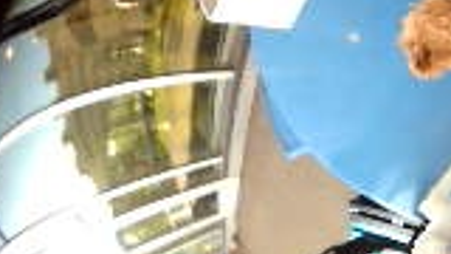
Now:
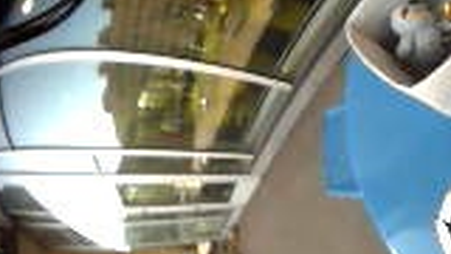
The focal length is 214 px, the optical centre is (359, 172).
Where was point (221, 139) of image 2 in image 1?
[192, 153]
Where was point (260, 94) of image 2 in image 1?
[210, 94]
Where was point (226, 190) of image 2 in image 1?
[212, 201]
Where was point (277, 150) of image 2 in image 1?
[244, 145]
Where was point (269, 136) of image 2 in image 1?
[231, 133]
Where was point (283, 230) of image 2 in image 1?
[276, 219]
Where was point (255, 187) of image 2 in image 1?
[237, 189]
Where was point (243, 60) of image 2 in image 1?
[181, 64]
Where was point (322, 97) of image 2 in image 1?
hidden
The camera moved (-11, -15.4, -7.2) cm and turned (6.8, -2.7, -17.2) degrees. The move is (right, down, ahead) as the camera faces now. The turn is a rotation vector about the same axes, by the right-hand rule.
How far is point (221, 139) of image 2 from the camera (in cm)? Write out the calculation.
Match in image 1: (192, 153)
Lens distortion: too large to triangulate
Depth ≈ 208.1 cm
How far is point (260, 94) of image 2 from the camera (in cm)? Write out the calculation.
Match in image 1: (210, 94)
Lens distortion: too large to triangulate
Depth ≈ 185.7 cm
